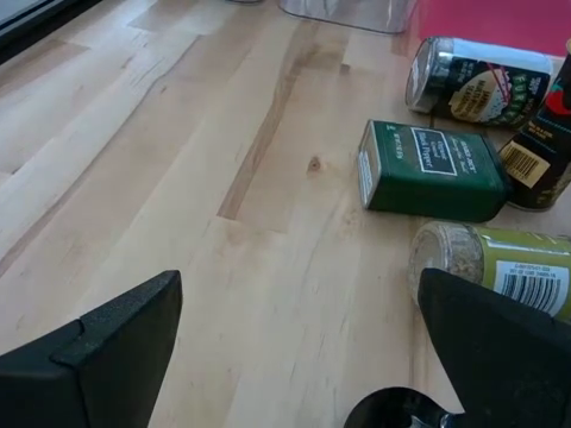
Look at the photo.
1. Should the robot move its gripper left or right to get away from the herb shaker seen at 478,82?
left
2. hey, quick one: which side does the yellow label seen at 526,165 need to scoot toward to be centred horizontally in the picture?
left
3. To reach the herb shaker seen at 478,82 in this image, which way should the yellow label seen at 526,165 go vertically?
up
